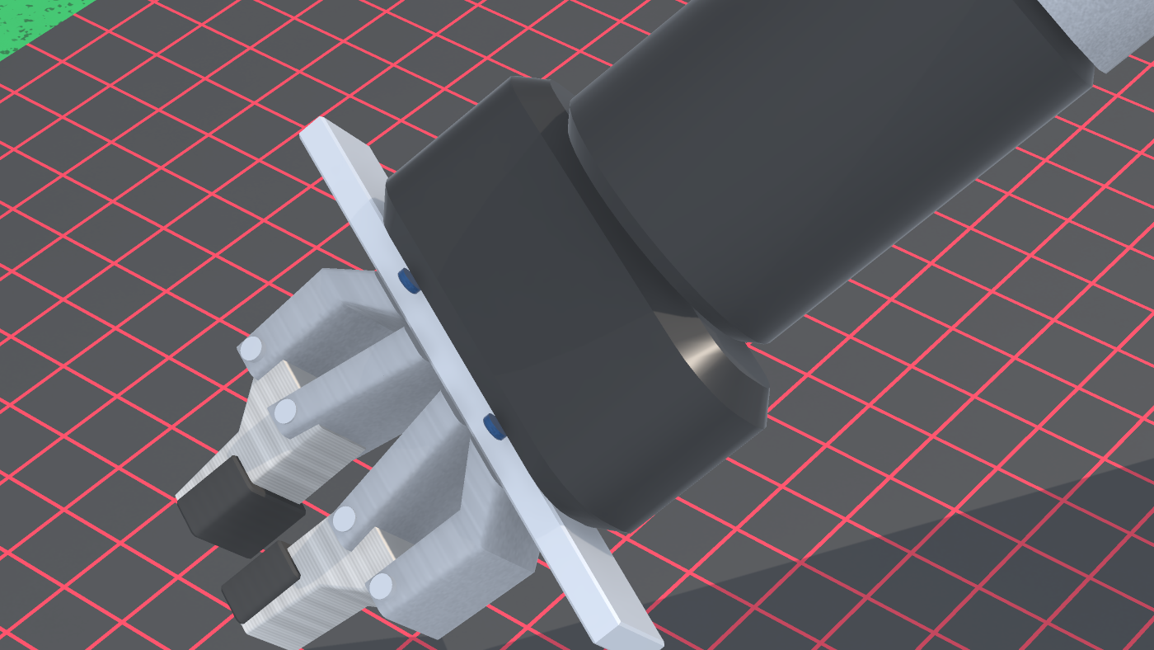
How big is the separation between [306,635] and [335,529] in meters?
0.026

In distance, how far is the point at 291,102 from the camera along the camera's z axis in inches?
34.19

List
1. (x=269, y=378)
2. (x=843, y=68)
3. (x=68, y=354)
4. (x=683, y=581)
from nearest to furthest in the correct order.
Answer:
(x=843, y=68) < (x=269, y=378) < (x=683, y=581) < (x=68, y=354)

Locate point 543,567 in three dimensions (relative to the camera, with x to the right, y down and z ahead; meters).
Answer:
(-0.007, 0.054, 0.735)

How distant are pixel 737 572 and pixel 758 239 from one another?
0.662 ft

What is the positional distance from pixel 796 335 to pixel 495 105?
0.762 ft

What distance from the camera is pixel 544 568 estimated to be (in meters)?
0.735

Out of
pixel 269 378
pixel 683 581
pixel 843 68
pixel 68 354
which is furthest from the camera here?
pixel 68 354

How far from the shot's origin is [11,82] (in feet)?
2.873

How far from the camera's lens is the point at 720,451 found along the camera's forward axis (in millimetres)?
556

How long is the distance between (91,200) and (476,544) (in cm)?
30.5

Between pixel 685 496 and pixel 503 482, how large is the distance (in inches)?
7.67

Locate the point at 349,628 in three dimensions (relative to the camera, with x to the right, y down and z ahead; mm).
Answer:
(-50, 66, 720)

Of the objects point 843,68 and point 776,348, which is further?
point 776,348

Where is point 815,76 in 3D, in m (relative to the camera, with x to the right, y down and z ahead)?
(0.039, -0.040, 0.537)

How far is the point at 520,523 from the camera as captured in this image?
568 mm

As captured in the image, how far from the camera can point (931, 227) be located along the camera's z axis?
827mm

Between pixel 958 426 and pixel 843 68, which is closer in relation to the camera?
pixel 843 68

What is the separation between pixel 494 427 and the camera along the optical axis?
22.01 inches

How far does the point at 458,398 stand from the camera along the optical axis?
1.872 ft

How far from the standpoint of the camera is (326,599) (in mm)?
578

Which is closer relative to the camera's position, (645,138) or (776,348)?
(645,138)

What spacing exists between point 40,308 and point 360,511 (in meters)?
0.255
